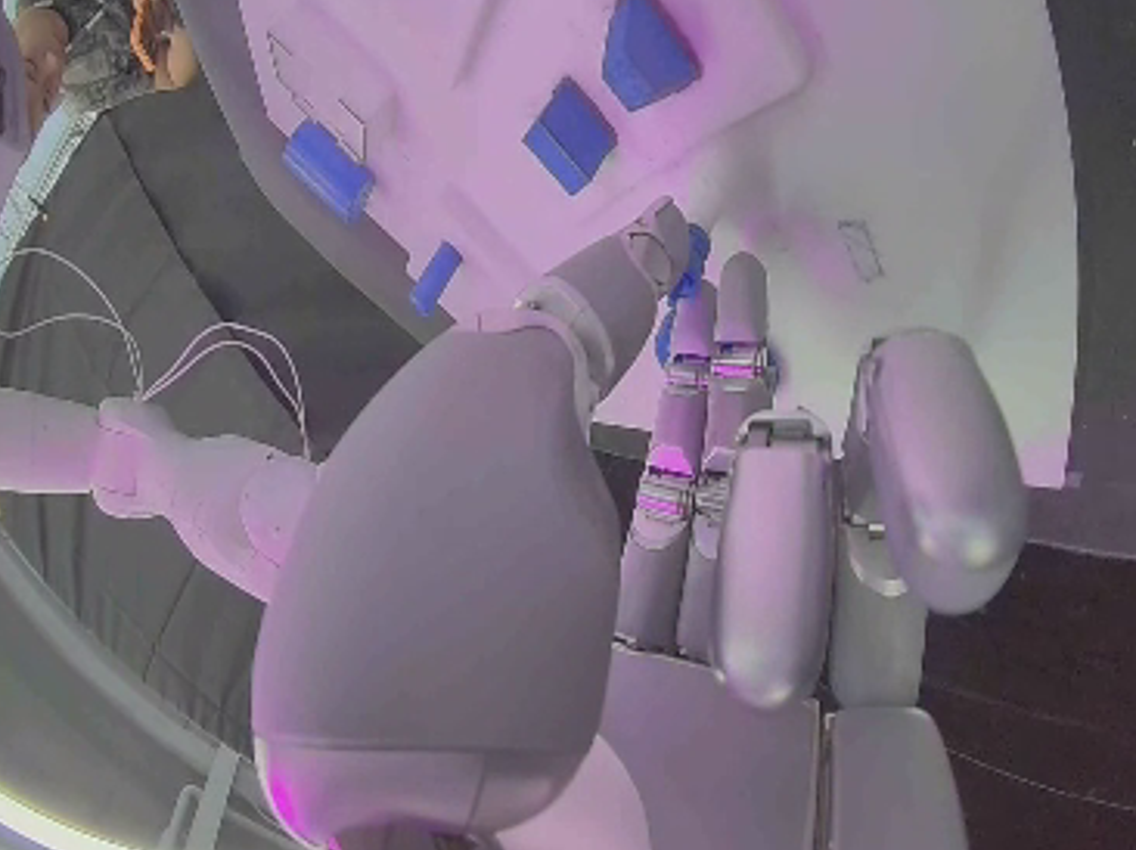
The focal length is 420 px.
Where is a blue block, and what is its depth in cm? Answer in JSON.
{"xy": [650, 60], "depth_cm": 8.2}
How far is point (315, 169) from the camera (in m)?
0.231
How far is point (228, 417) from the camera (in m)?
1.026
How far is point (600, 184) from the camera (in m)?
0.142
